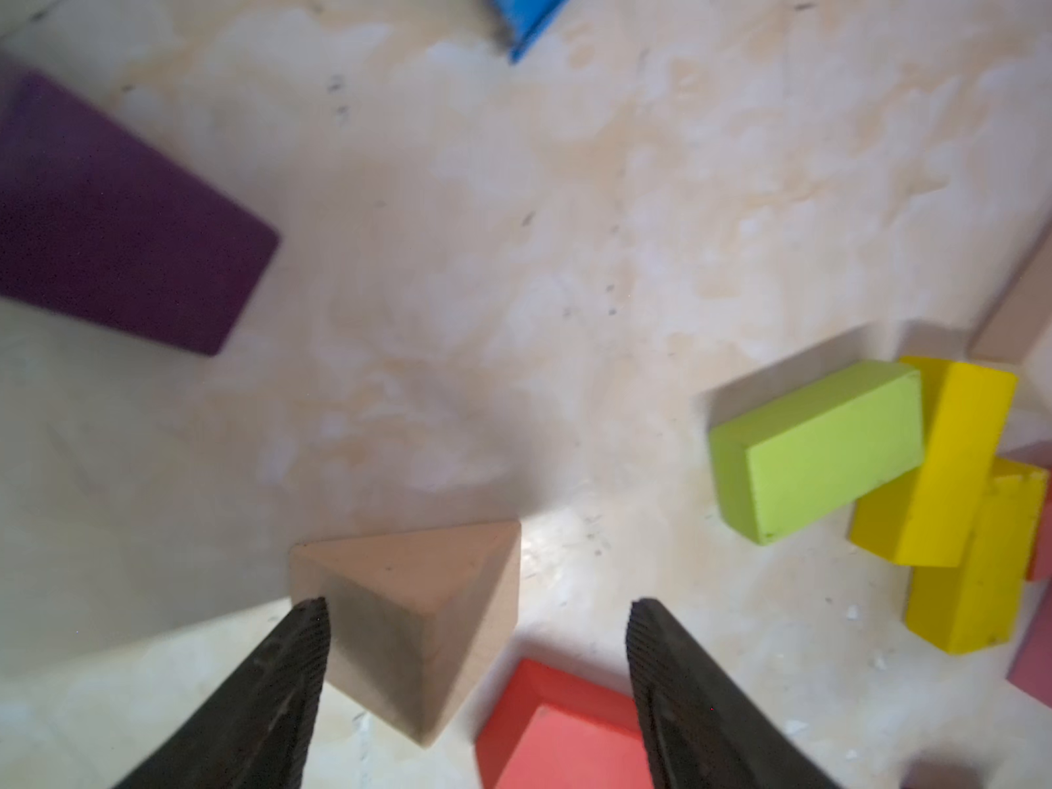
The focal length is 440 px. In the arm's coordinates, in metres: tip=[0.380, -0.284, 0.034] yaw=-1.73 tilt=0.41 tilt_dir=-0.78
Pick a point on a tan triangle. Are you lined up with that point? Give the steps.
Tan triangle: at (415, 613)
Where the gripper would land: (473, 628)
Error right in the image ≈ -0.014 m
Error up in the image ≈ 0.012 m
Image right, in the arm's axes = (cos(yaw), sin(yaw)) = (cos(-1.73), sin(-1.73)) = (-0.159, -0.987)
Image up, in the arm's axes = (-sin(yaw), cos(yaw)) = (0.987, -0.159)
Move = error right × image right + error up × image up = -0.014 × (-0.159, -0.987) + 0.012 × (0.987, -0.159) = (0.014, 0.012) m
Target = tip + move = (0.380, -0.284) + (0.014, 0.012) = (0.394, -0.272) m
Distance to move = √(0.014² + 0.012²) = 0.018 m
Lined up (within 0.02 m)? 0.018 < 0.02, so yes
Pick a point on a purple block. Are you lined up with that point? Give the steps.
Purple block: at (88, 226)
Where the gripper would land: (473, 628)
Error right in the image ≈ -0.062 m
Error up in the image ≈ 0.076 m
Image right, in the arm's axes = (cos(yaw), sin(yaw)) = (cos(-1.73), sin(-1.73)) = (-0.159, -0.987)
Image up, in the arm's axes = (-sin(yaw), cos(yaw)) = (0.987, -0.159)
Move = error right × image right + error up × image up = -0.062 × (-0.159, -0.987) + 0.076 × (0.987, -0.159) = (0.085, 0.049) m
Target = tip + move = (0.380, -0.284) + (0.085, 0.049) = (0.465, -0.235) m
Distance to move = √(0.085² + 0.049²) = 0.098 m
Lined up (within 0.02 m)? 0.098 ≥ 0.02, so no
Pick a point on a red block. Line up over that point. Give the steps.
Red block: at (561, 739)
Where the gripper would land: (473, 628)
Error right in the image ≈ 0.026 m
Error up in the image ≈ -0.040 m
Image right, in the arm's axes = (cos(yaw), sin(yaw)) = (cos(-1.73), sin(-1.73)) = (-0.159, -0.987)
Image up, in the arm's axes = (-sin(yaw), cos(yaw)) = (0.987, -0.159)
Move = error right × image right + error up × image up = 0.026 × (-0.159, -0.987) + (-0.040) × (0.987, -0.159) = (-0.044, -0.019) m
Target = tip + move = (0.380, -0.284) + (-0.044, -0.019) = (0.336, -0.303) m
Distance to move = √((-0.044)² + (-0.019)²) = 0.048 m
Lined up before moving (within 0.02 m)? 0.048 ≥ 0.02, so no
